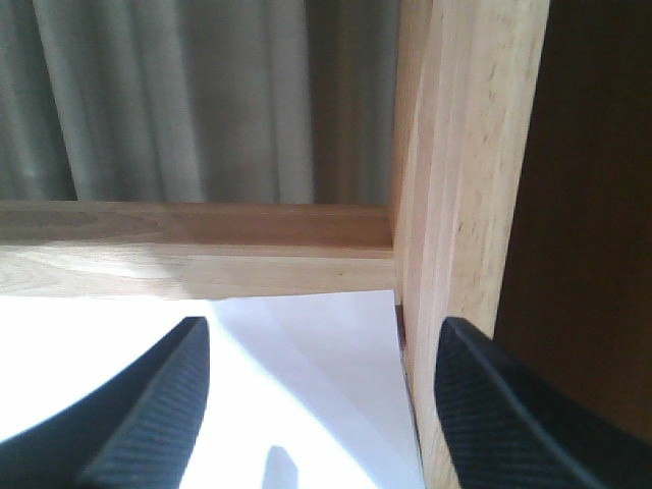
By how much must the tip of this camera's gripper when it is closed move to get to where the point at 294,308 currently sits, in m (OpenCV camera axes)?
(-0.021, 0.024, 0.219)

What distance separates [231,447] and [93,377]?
0.311ft

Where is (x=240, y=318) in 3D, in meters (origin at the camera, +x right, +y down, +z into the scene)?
(-0.054, 0.058, 0.320)

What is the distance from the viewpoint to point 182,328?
10.8cm

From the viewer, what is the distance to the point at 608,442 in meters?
0.070

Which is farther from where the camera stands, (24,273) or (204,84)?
(204,84)

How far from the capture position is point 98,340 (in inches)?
12.02

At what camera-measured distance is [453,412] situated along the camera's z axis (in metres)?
0.108

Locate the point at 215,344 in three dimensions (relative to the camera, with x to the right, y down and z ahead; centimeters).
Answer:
(-6.5, 6.9, 29.7)

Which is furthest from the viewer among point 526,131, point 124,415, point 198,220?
point 198,220

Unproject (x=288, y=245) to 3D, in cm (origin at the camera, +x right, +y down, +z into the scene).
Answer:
(-3.0, 1.4, 40.6)

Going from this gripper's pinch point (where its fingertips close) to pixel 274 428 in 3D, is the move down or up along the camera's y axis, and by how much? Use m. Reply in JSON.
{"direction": "down", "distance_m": 0.070}

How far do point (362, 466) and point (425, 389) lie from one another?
1.76 inches

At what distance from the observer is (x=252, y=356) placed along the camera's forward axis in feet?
0.962

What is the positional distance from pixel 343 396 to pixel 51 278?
0.809 ft

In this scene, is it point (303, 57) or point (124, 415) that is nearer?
point (124, 415)

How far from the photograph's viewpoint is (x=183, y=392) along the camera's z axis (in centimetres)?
9.9

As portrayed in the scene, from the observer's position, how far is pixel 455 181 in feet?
0.509

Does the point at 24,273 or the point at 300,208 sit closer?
the point at 24,273

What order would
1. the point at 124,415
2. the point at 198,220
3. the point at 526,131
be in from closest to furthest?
1. the point at 124,415
2. the point at 526,131
3. the point at 198,220

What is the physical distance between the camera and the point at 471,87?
140 millimetres

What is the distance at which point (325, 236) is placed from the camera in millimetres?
416

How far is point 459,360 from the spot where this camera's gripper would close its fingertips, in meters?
0.032

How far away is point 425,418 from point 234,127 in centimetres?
42.9

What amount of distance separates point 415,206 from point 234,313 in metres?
0.140

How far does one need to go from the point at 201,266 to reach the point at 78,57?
321mm

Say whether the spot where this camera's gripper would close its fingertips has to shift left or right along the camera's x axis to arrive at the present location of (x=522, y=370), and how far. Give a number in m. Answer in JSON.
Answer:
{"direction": "right", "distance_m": 0.036}
